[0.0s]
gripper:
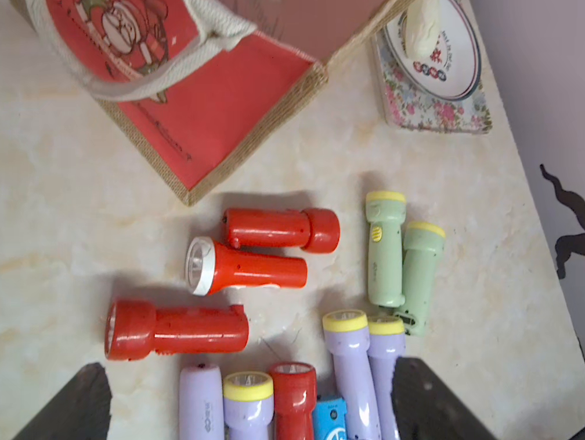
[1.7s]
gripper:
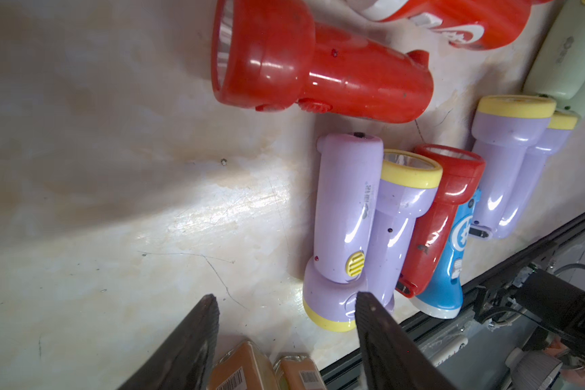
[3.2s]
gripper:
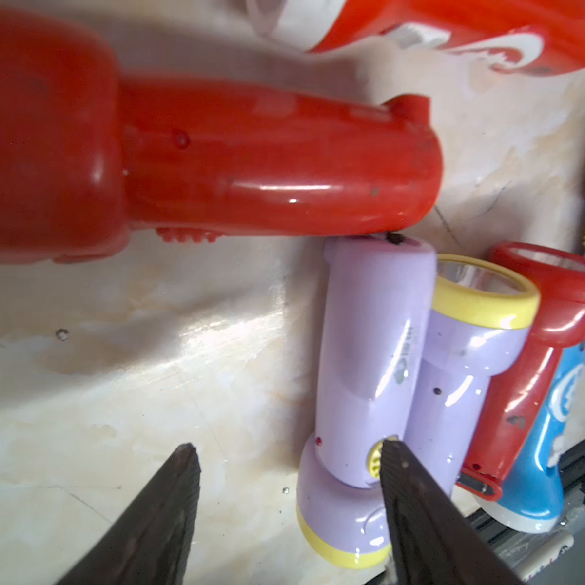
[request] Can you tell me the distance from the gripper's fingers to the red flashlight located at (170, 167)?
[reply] roughly 8.1 cm
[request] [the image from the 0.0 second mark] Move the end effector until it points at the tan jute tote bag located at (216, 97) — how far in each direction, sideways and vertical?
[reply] Slide 2.1 cm to the left and 1.0 cm up.
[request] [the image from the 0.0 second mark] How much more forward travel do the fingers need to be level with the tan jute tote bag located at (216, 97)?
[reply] 18.6 cm forward.
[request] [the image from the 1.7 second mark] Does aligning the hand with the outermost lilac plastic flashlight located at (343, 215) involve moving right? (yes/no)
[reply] Yes.
